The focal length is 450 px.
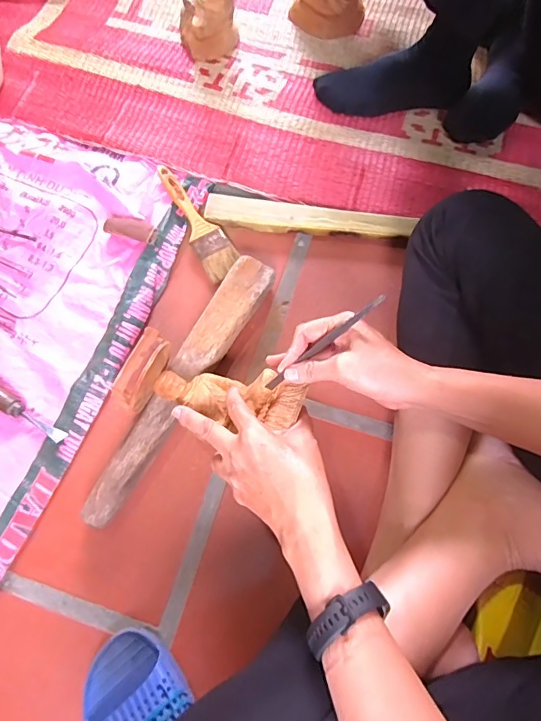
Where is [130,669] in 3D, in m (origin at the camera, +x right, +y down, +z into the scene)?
(-0.128, 0.283, 0.430)

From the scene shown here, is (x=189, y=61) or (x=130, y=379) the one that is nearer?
(x=130, y=379)

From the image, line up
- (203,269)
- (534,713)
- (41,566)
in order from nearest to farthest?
(534,713), (41,566), (203,269)

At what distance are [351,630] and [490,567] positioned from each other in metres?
0.153

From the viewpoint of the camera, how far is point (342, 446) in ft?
1.645

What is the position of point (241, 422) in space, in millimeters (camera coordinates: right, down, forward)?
(-25, 53, 397)

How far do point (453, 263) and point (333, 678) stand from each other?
13.64 inches

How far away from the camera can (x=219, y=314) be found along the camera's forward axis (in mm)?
513

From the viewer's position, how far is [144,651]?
1.443 feet

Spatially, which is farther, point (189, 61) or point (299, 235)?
point (189, 61)

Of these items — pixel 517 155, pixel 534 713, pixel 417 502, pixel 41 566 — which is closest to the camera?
pixel 534 713

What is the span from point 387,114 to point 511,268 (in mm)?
353

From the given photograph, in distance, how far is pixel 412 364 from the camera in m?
0.383

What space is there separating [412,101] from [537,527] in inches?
22.81

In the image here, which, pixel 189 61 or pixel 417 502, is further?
pixel 189 61

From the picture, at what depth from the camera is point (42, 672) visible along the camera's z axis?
44.5 centimetres

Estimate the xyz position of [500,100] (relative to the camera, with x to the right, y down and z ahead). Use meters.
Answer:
(0.331, -0.375, 0.623)

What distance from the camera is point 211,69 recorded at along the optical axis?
25.97 inches

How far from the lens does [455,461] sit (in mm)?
418

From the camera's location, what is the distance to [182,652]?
1.436 ft

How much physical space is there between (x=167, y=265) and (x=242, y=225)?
0.111 metres

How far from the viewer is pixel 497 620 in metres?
0.413

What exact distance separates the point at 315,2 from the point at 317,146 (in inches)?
9.49
